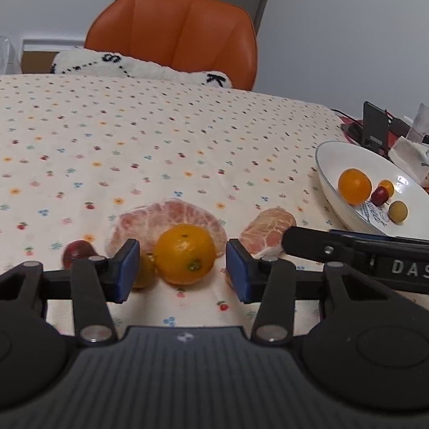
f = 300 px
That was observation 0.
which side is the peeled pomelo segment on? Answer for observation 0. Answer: Left.
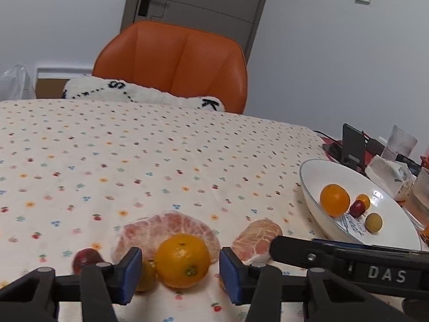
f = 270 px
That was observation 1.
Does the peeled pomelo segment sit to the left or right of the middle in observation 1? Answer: Left.
